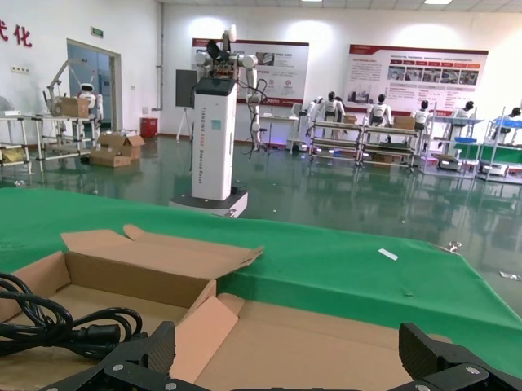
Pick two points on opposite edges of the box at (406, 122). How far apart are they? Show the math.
Real span ≈ 34.7 cm
Edge pixels: (394, 122), (414, 123)
Span in the image = √((414 - 394)² + (123 - 122)²) = 20 px
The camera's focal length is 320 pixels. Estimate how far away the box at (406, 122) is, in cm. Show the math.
Depth = focal length · real span / span in the image = 320 · 34.7 / 20 = 555.2 cm
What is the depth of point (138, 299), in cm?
46.8
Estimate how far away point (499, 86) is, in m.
5.71
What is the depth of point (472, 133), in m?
5.63
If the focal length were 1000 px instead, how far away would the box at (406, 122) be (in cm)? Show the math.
Depth = focal length · real span / span in the image = 1000 · 34.7 / 20 = 1735.0 cm
